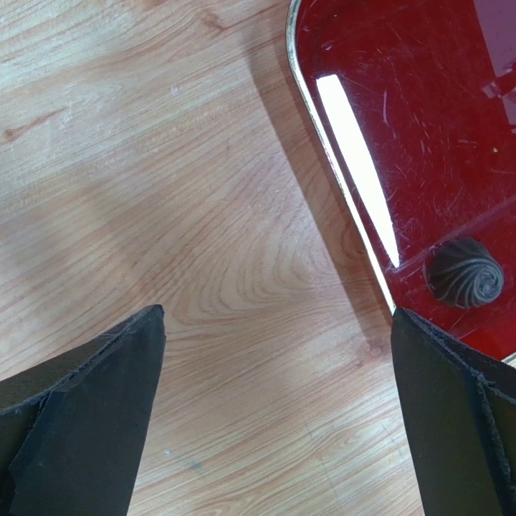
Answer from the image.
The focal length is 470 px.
gripper too close to the red tray at <427, 76>. which way should it move sideways, left or right?
A: left B: right
Answer: A
Would advancing the gripper 4 cm along its pointing direction carry the fingertips beyond the point level with the red tray at <427, 76>?
A: Yes B: No
Answer: B
